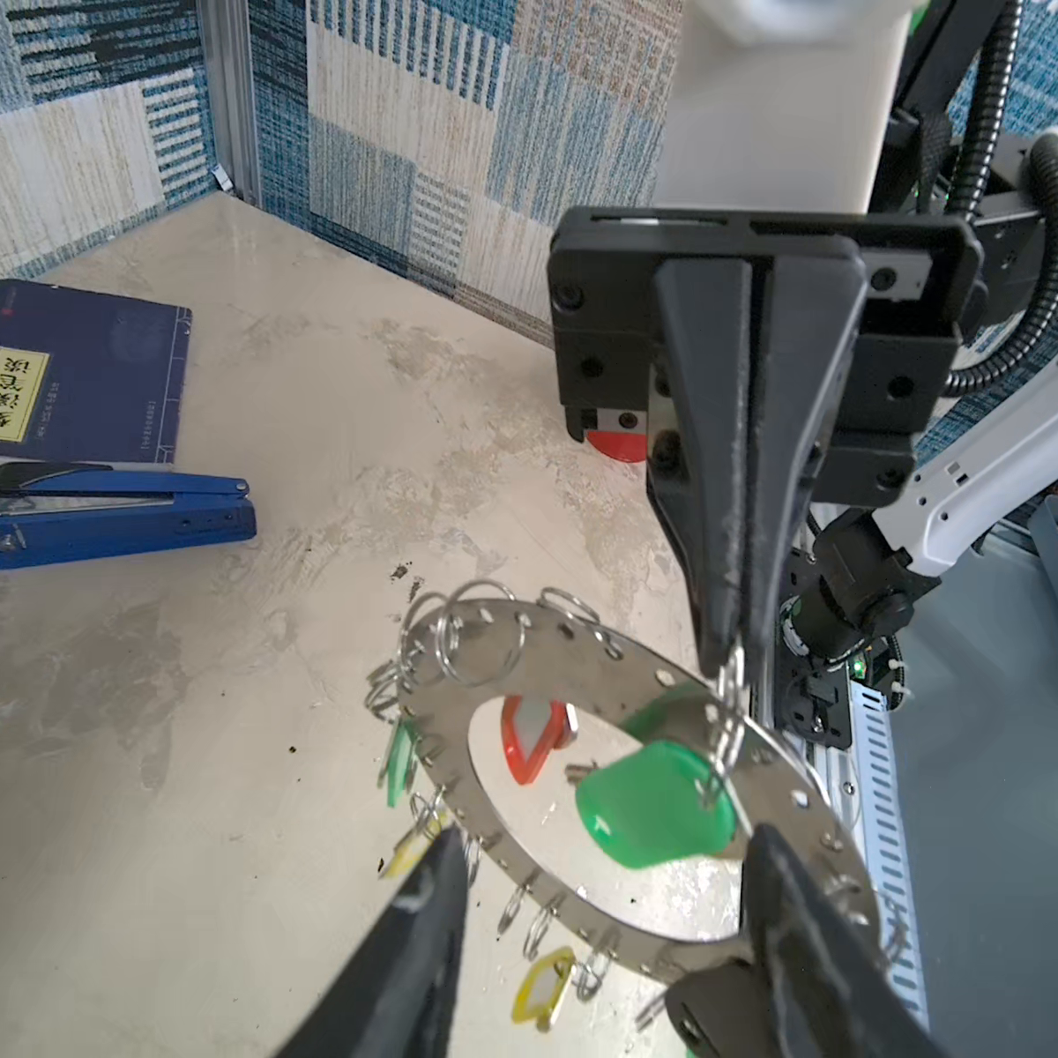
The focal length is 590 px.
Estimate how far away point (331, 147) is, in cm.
69.9
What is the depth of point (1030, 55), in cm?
50.7
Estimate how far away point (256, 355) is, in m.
0.558
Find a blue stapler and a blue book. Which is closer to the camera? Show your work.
Blue stapler: pixel (70, 512), depth ≈ 38.2 cm
Blue book: pixel (70, 380), depth ≈ 46.0 cm
Comparison: 38.2 < 46.0
Closer: blue stapler
